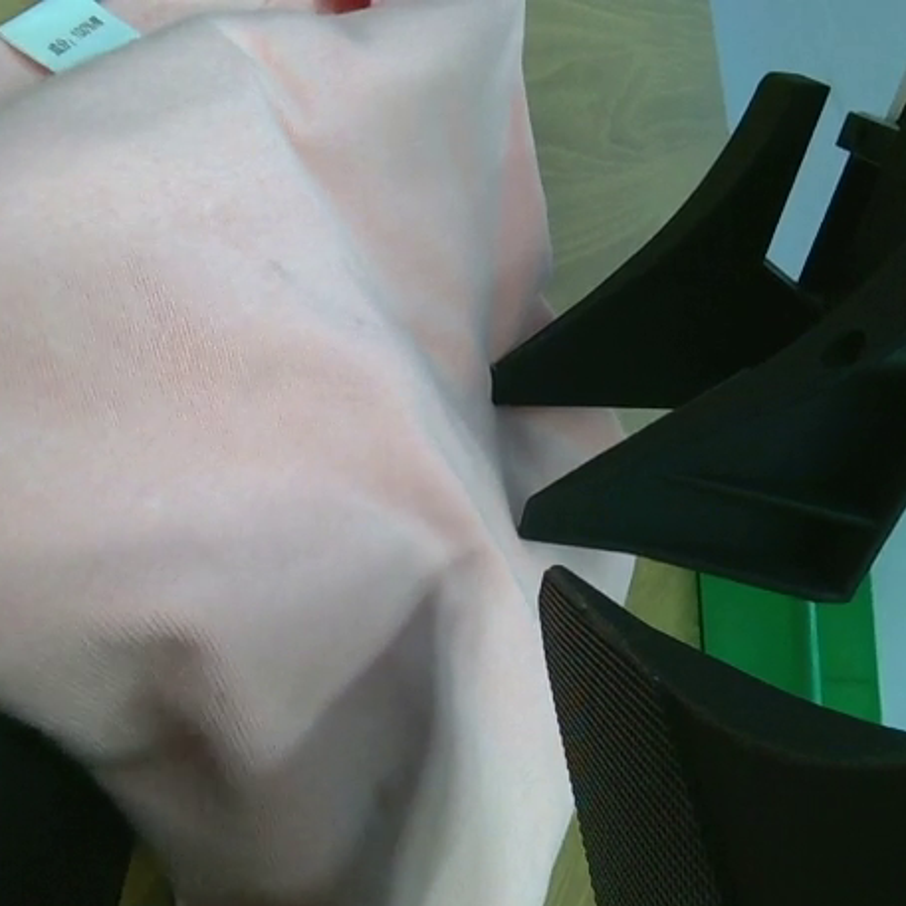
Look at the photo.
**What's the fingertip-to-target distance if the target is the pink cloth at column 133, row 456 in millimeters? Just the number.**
57

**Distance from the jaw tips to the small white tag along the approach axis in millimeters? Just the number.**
65

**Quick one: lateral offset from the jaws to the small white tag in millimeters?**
left by 50

